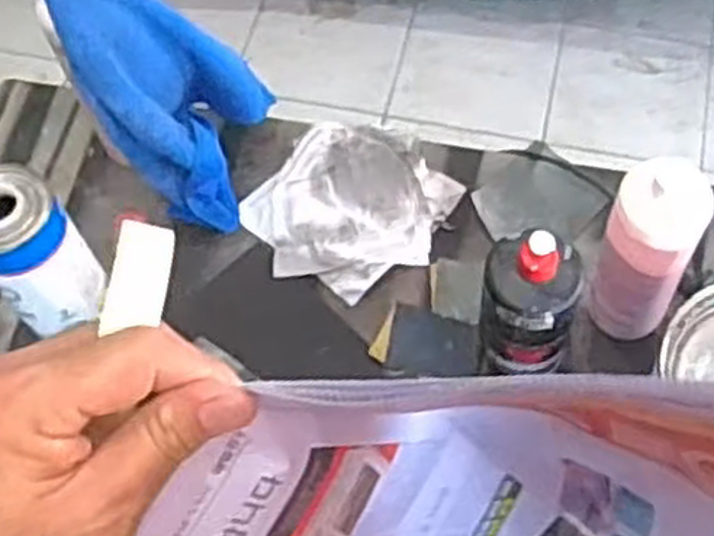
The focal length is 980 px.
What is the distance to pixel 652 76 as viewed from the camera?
80.03 inches

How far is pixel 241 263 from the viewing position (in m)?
1.063

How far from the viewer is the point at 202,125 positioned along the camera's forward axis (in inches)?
41.23

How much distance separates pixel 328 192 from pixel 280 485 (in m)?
0.715

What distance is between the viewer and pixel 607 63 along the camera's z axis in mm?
2049

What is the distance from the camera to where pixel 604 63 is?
2.052 m

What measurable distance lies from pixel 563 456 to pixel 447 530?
15.7 centimetres

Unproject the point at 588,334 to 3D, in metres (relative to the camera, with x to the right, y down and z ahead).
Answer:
(0.238, 0.067, 0.977)

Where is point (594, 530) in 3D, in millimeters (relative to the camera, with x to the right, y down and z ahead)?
(132, 144, 530)

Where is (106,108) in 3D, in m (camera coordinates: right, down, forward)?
(-0.224, -0.149, 0.957)

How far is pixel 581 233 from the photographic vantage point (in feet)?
3.427

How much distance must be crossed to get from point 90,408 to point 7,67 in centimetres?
192.1

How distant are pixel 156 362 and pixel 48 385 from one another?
0.033m

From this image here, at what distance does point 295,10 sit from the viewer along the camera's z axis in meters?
2.178

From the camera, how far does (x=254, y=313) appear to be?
1046 millimetres

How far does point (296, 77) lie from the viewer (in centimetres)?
208.9

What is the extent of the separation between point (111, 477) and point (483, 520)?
398 millimetres

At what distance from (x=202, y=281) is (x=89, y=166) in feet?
0.693
